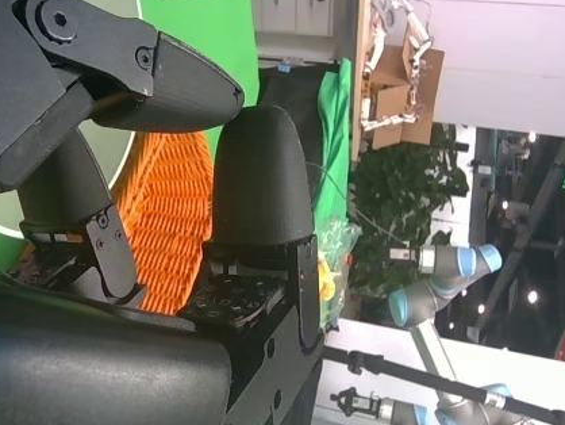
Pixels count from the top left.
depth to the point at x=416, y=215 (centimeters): 498
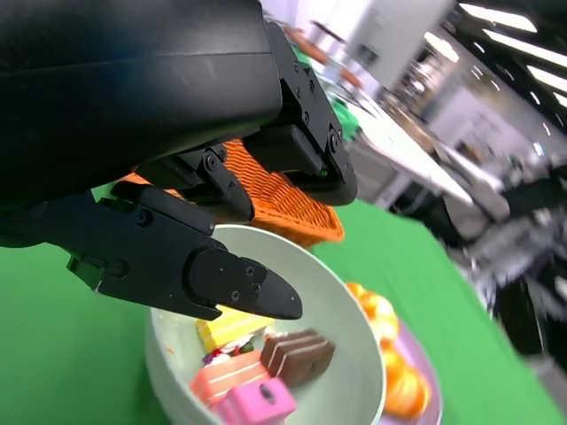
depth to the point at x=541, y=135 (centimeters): 570
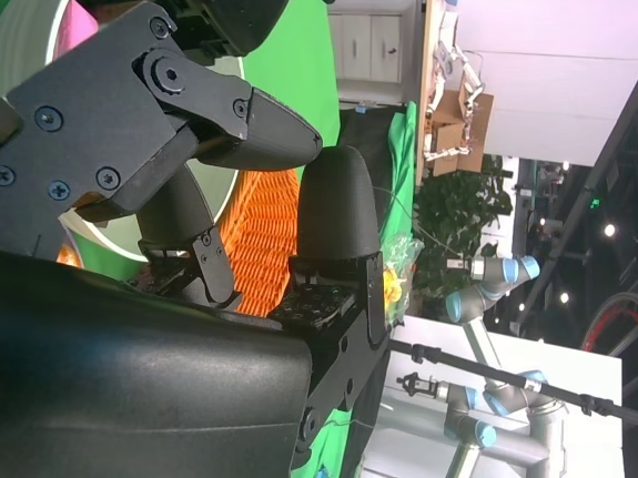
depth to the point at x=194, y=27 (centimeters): 30
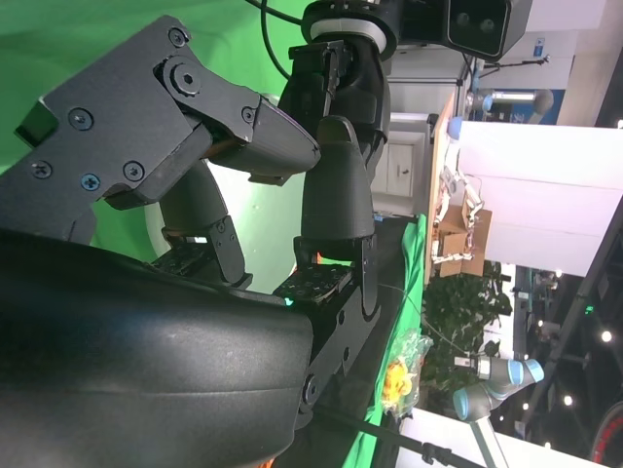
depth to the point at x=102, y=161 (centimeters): 10
